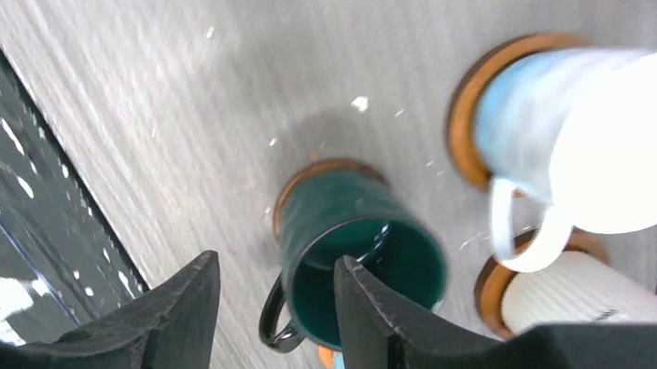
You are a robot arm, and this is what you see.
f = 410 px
Q: How distant is the brown coaster at [518, 48] from the gripper fingertips?
Options: 11.0 cm | 21.8 cm
A: 21.8 cm
